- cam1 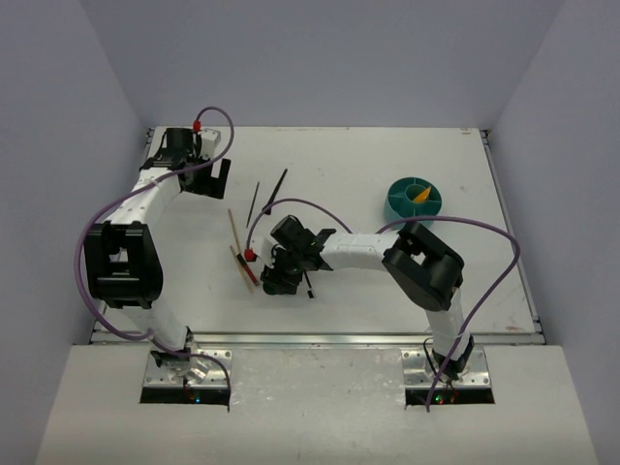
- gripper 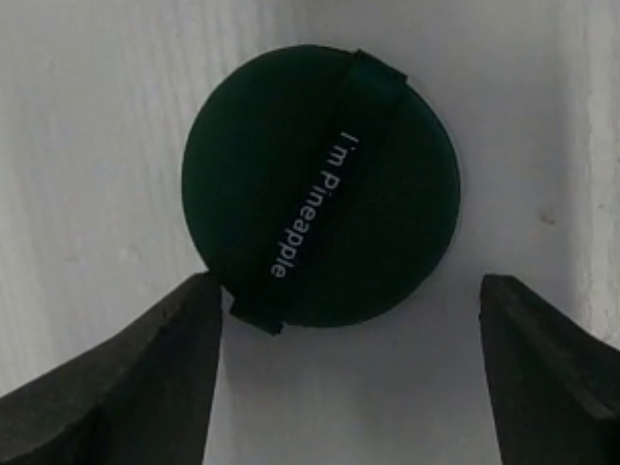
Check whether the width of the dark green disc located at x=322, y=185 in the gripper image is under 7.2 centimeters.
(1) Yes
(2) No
1
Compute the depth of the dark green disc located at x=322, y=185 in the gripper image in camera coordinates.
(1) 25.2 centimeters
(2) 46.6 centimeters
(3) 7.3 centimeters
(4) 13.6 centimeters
4
